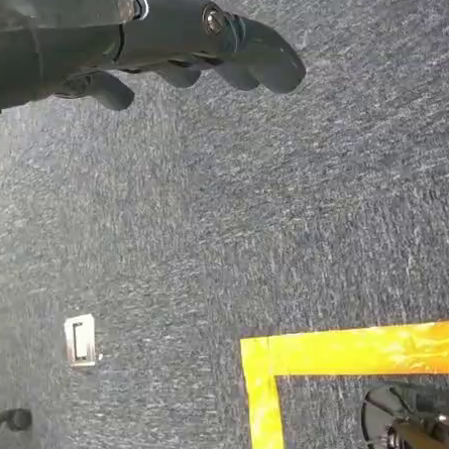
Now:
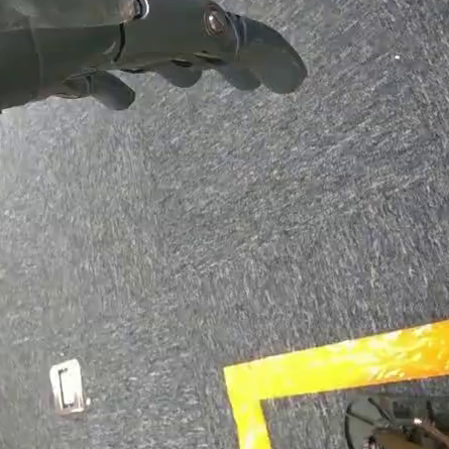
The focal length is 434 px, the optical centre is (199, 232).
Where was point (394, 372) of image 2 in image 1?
[419, 365]
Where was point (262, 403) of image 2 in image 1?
[277, 378]
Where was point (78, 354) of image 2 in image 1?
[93, 310]
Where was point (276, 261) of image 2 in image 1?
[307, 238]
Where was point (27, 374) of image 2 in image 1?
[42, 324]
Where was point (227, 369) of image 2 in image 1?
[244, 341]
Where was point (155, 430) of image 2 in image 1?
[165, 392]
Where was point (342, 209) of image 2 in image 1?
[385, 190]
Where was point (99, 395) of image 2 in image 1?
[111, 351]
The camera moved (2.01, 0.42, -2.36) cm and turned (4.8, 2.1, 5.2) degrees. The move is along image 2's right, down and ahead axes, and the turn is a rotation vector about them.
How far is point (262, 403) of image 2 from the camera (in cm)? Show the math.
Same point in image 1: (277, 378)
Lens distortion: small
Corrected for the turn = (277, 378) rotated by (-4.8, -2.1, -5.2) degrees = (278, 411)
Disparity in x = 278 - 262 = 16 px
Pixels from centre = 278 - 199 = 79 px
Depth = (focal length * move right - pixels from centre * move ahead) / disparity = (434 * 2.01 - 79 * (-2.36)) / 16 = (872.34 - (-186.44)) / 16 = 1058.78 / 16 = 66.2 cm
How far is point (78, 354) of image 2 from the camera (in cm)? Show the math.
Same point in image 1: (93, 310)
Lens distortion: small
Corrected for the turn = (93, 310) rotated by (-4.8, -2.1, -5.2) degrees = (83, 359)
Disparity in x = 83 - 78 = 5 px, too small to triangulate
Depth ~ 100.4 cm
